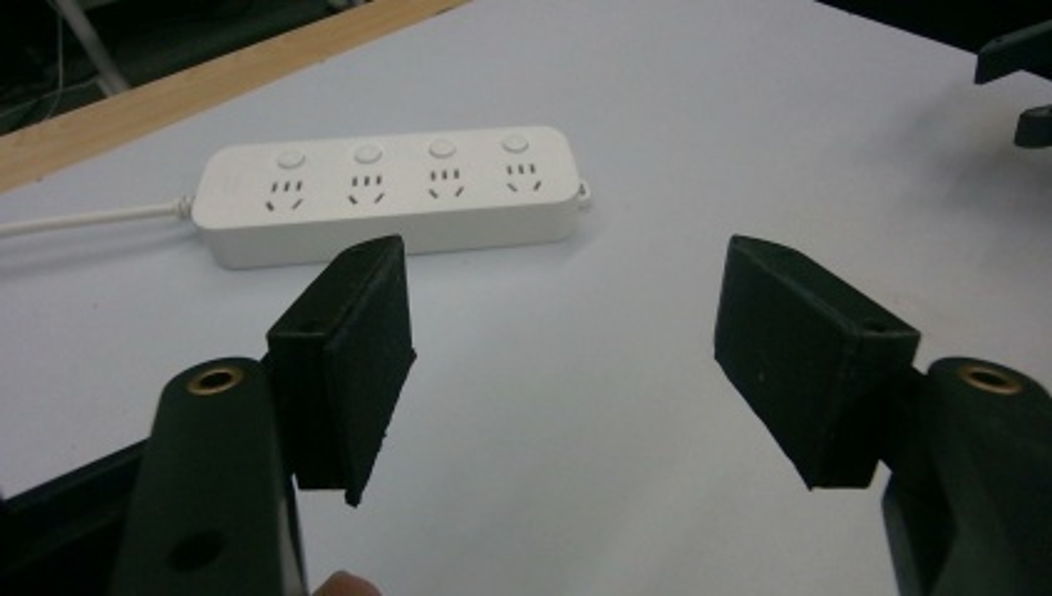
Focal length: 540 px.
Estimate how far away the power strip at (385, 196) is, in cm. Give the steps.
True size: about 20.4 cm
Endpoints: (194, 209), (582, 183)
Size in the image = sqrt((582 - 194)^2 + (209 - 183)^2) = 389 px
Distance from the camera = focal length * true size / size in the image = 540 * 20.4 / 389 = 28.3 cm
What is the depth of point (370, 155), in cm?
30.3
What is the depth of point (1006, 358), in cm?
27.0
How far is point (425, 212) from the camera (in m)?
0.280
